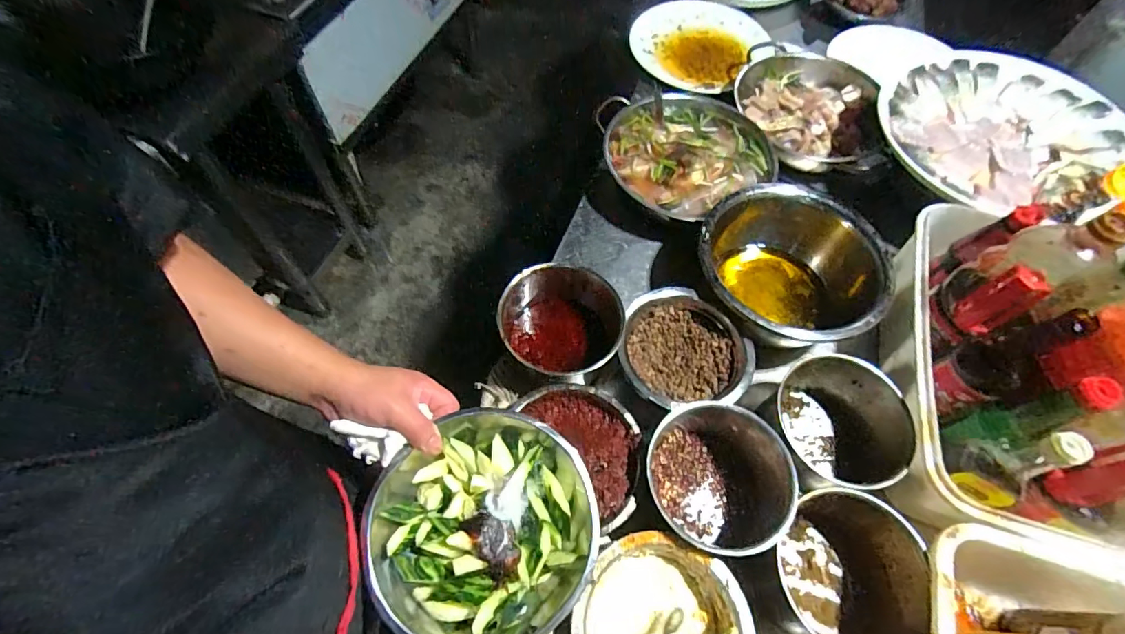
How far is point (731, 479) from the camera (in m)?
0.514
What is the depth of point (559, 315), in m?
0.582
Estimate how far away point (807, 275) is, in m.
0.613
